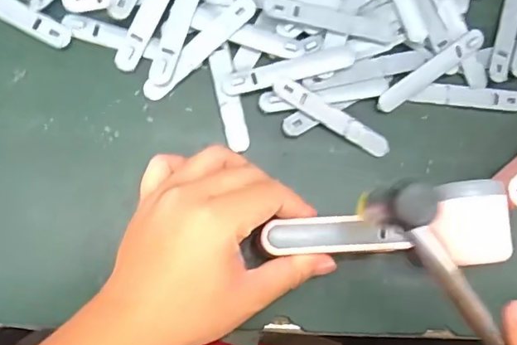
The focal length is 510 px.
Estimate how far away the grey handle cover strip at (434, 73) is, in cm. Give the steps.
Edge pixels: (377, 108), (482, 34)
True size ≈ 9.4 cm
Size in pixels = sqrt((482 - 377)^2 + (108 - 34)^2) = 128 px
Depth = focal length * true size / size in pixels = 510 * 9.4 / 128 = 37.5 cm
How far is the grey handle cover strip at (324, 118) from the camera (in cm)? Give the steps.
Edge pixels: (274, 83), (388, 152)
True size ≈ 9.5 cm
Size in pixels = sqrt((388 - 274)^2 + (152 - 83)^2) = 133 px
Depth = focal length * true size / size in pixels = 510 * 9.5 / 133 = 36.4 cm
